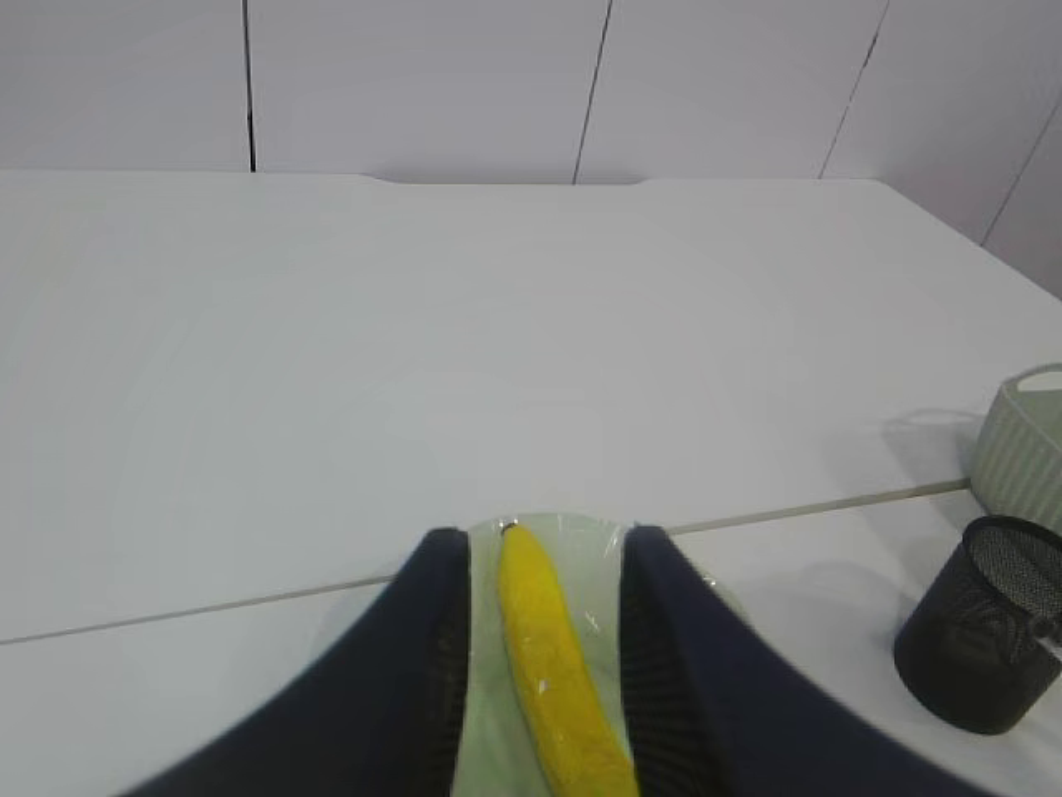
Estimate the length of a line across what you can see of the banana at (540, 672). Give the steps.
True size ≈ 3.9 cm
Endpoints: (514, 683), (582, 657)
Apparent size = √((582 - 514)² + (683 - 657)²) = 73 px
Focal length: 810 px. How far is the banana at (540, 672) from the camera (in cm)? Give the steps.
Distance from the camera = focal length × true size / apparent size = 810 × 3.9 / 73 = 43.3 cm
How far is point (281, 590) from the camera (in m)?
0.50
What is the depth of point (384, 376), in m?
0.68
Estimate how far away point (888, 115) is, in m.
1.19
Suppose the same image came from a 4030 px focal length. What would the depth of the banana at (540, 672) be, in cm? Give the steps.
Distance from the camera = focal length × true size / apparent size = 4030 × 3.9 / 73 = 215.3 cm
